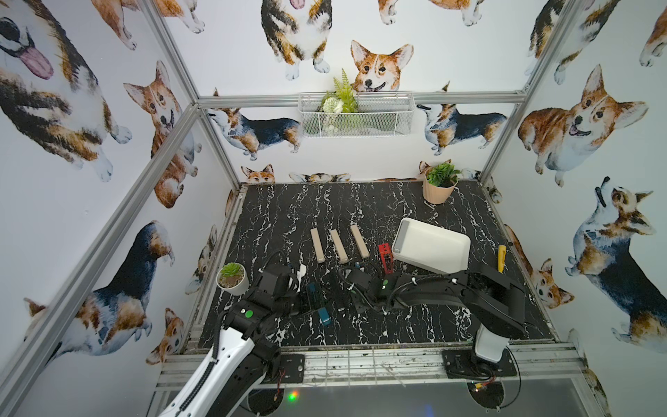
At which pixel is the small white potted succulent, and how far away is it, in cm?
(232, 278), 84.8 cm
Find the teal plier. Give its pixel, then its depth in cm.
(325, 318), 82.4 cm
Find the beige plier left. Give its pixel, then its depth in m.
(319, 248), 0.983 m
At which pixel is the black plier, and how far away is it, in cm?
(340, 301), 88.0 cm
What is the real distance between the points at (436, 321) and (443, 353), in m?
0.09
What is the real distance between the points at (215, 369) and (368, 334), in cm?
47.3
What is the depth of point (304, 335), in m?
0.82
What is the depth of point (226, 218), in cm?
117.6
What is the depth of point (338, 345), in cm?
80.2
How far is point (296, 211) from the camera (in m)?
1.14
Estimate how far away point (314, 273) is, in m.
0.95
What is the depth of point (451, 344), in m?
0.81
